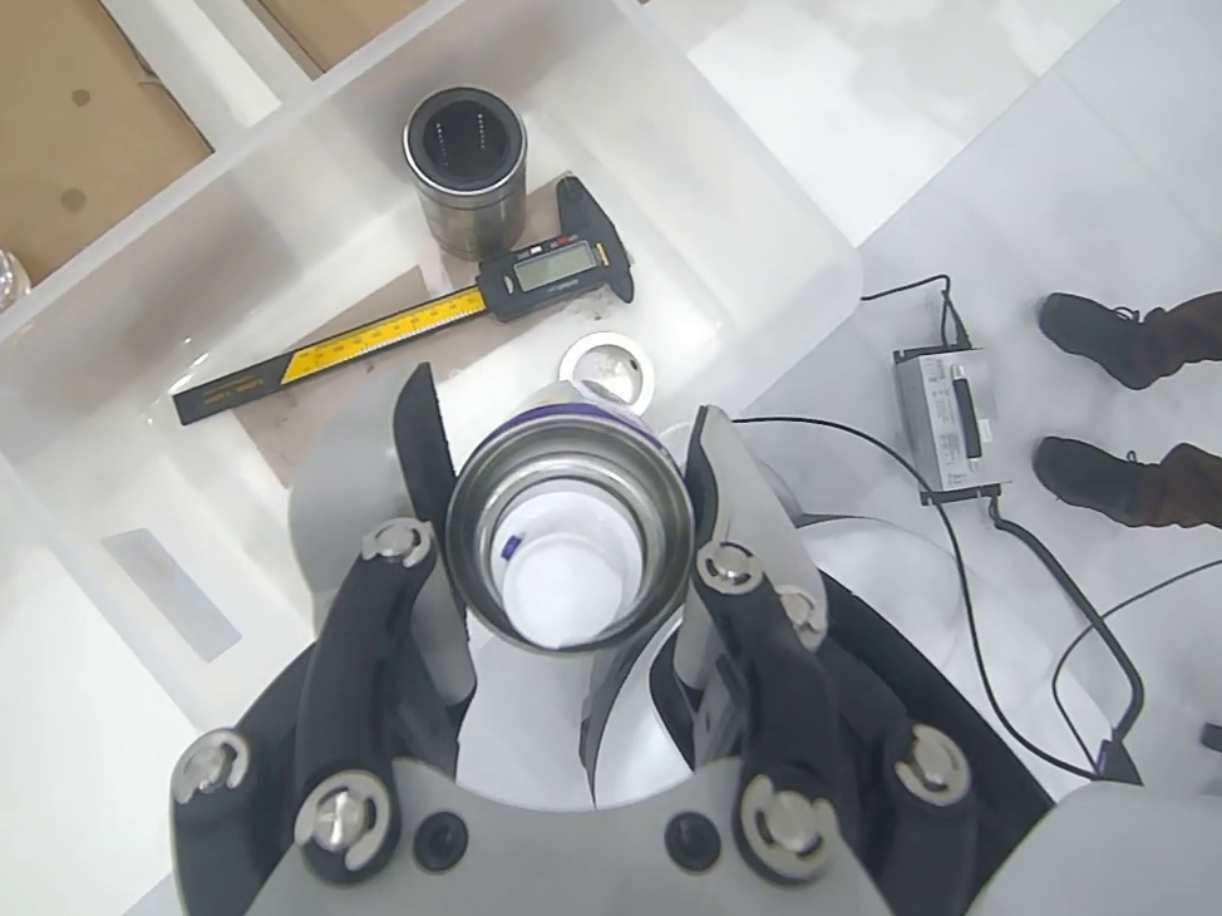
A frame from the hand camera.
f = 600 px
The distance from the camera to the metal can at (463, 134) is 10.3 inches.
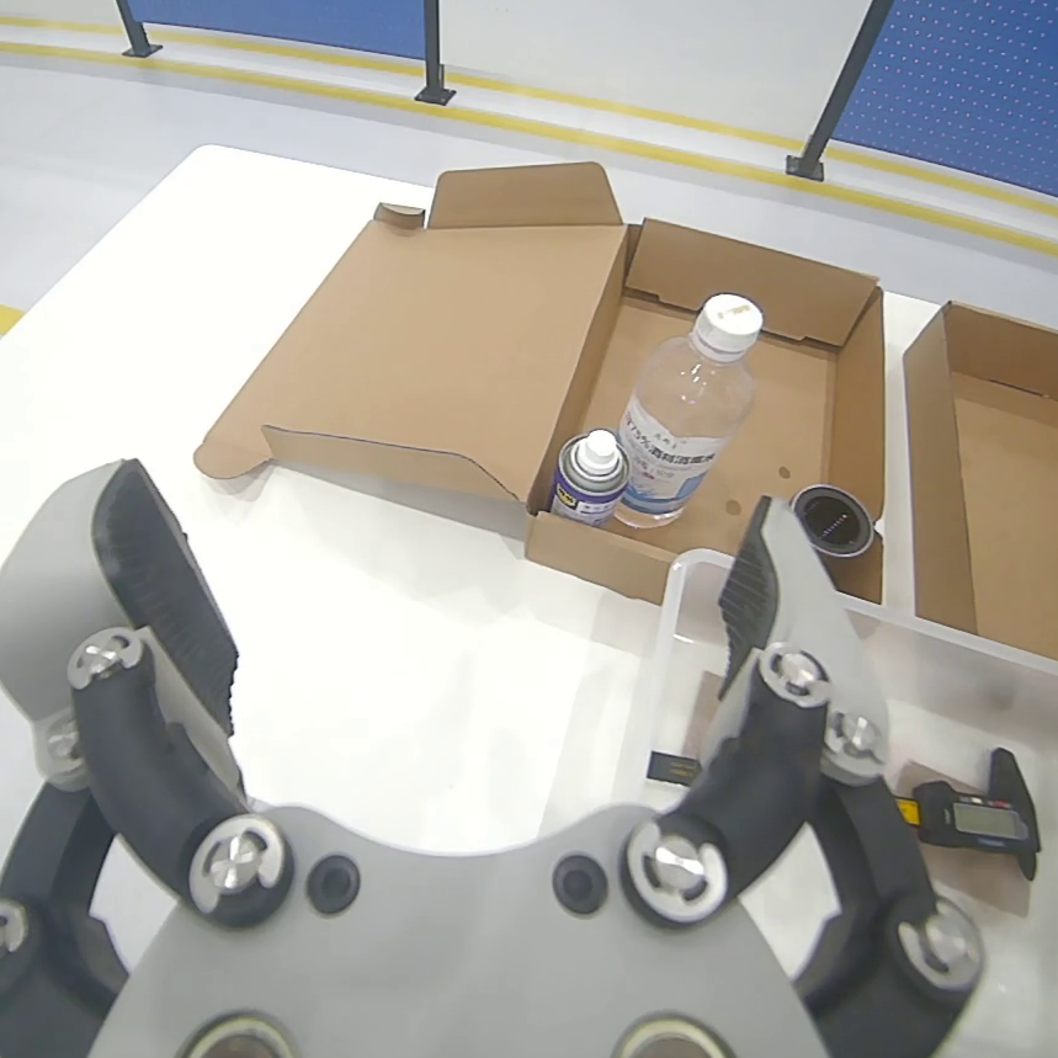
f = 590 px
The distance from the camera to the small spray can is 13.3 inches.
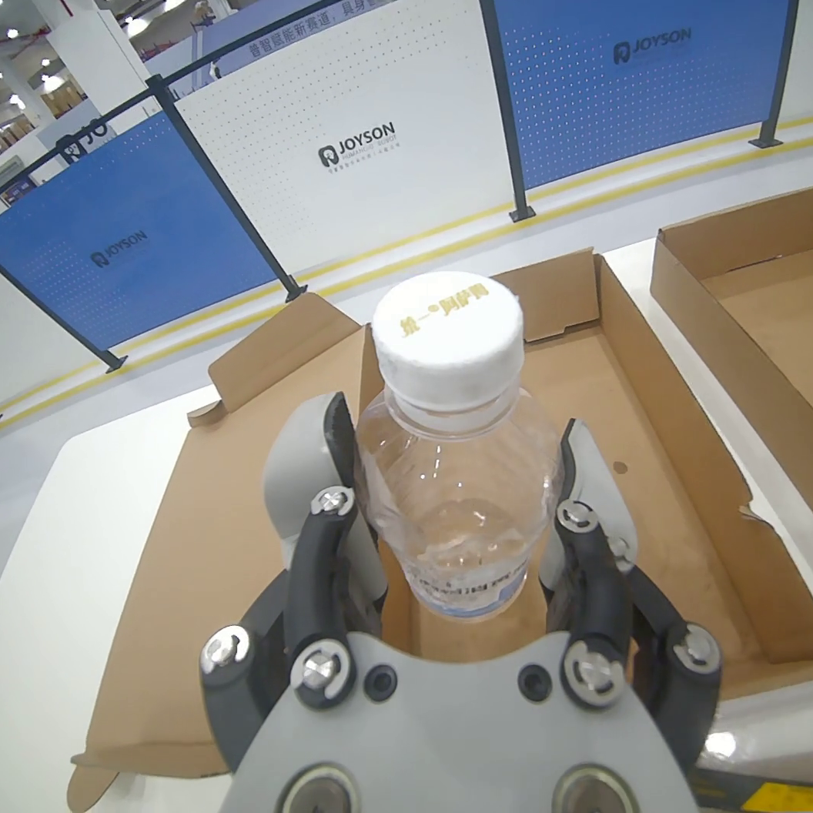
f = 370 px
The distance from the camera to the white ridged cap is 3.3 inches.
